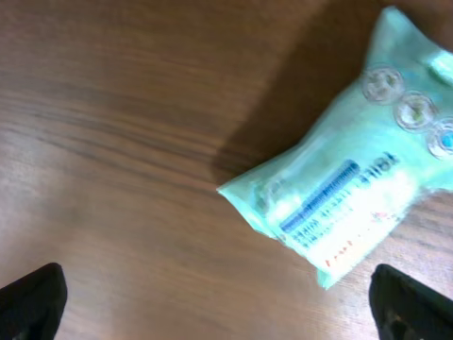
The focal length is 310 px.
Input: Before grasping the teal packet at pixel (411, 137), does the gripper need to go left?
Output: No.
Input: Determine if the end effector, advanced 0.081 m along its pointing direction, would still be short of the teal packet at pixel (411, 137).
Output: No.
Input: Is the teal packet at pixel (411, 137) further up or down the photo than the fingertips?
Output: Up.
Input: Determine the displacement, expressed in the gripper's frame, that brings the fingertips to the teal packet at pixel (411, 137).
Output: Right: 0.072 m, then up: 0.036 m, then forward: 0.035 m.
